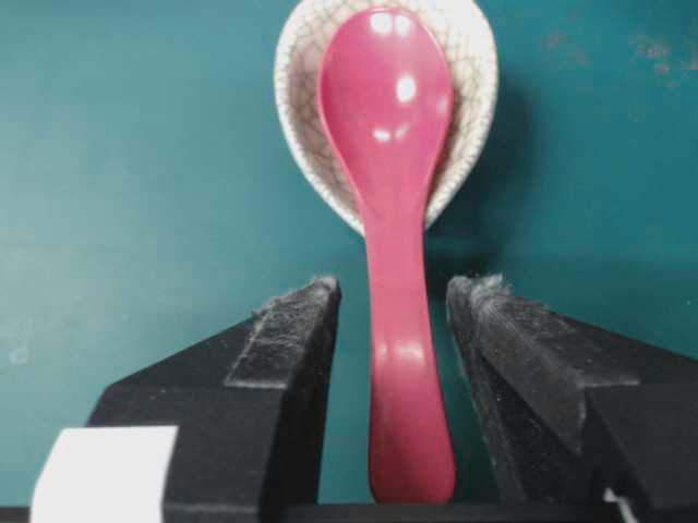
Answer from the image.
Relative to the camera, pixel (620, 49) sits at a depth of 22.7 cm.
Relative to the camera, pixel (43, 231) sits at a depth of 21.5 cm.
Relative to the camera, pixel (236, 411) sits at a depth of 8.7 cm.
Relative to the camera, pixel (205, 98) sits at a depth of 23.1 cm.
